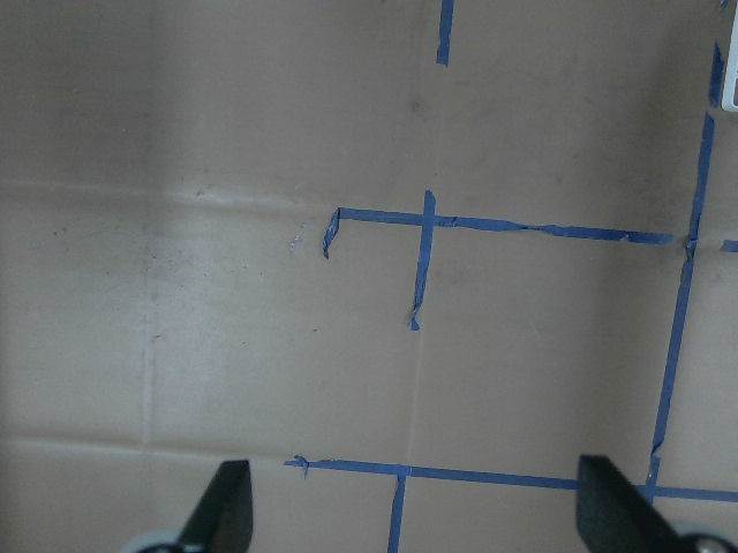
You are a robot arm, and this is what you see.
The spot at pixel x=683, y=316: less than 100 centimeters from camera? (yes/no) yes
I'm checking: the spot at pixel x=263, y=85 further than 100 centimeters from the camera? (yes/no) no
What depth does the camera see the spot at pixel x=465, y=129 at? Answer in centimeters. 47.3 centimeters
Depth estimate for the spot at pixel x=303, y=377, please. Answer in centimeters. 50.7 centimeters
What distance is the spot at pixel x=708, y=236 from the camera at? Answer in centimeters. 48.3 centimeters
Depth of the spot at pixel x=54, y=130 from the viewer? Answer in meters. 0.477 meters
